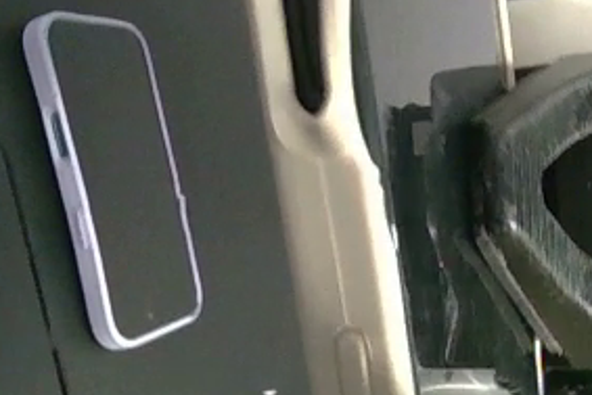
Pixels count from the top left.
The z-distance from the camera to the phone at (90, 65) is 37.1 cm.
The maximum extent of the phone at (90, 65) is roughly 15.0 cm.
